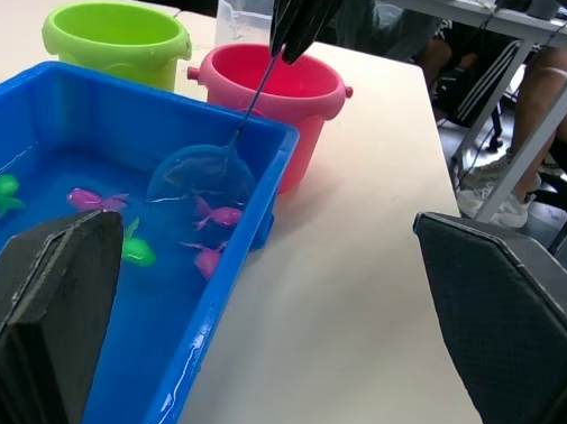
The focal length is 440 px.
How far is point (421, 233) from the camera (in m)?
0.098
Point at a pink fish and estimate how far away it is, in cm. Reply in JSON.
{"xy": [87, 201], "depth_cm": 28.9}
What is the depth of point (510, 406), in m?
0.068
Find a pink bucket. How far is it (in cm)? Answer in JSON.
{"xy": [319, 100], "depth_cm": 28.9}
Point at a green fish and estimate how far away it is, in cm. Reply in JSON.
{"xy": [2, 187], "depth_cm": 27.5}
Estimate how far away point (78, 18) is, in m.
0.365
